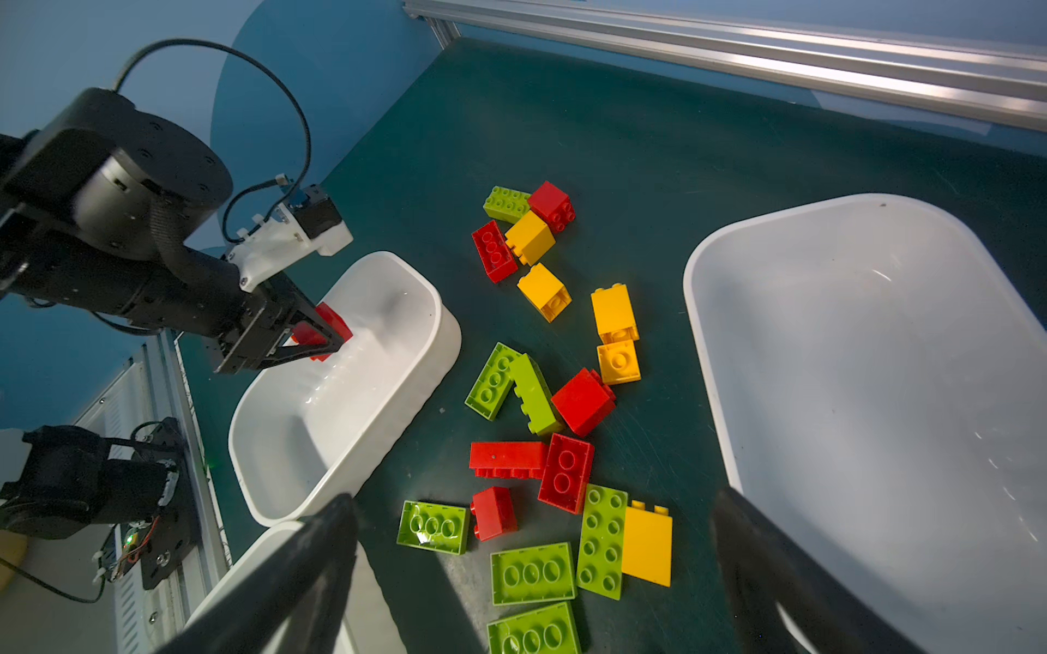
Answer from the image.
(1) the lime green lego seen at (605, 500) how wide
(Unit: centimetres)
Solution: Approximately 3.1 cm.
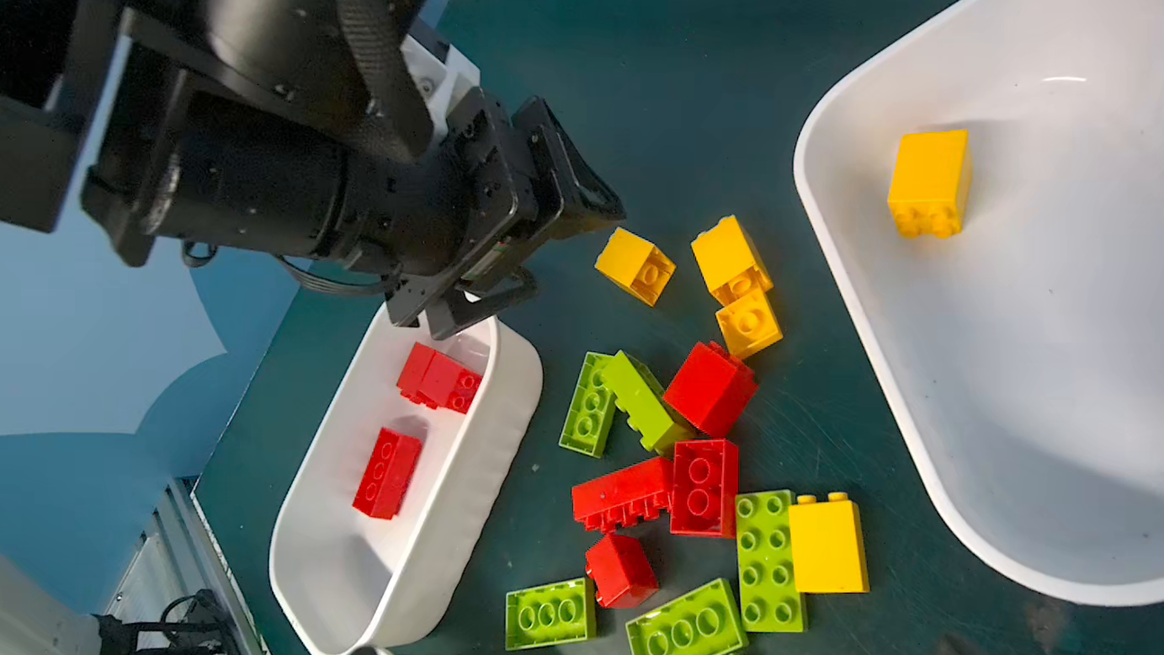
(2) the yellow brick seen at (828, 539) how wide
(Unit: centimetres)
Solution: Approximately 3.3 cm.
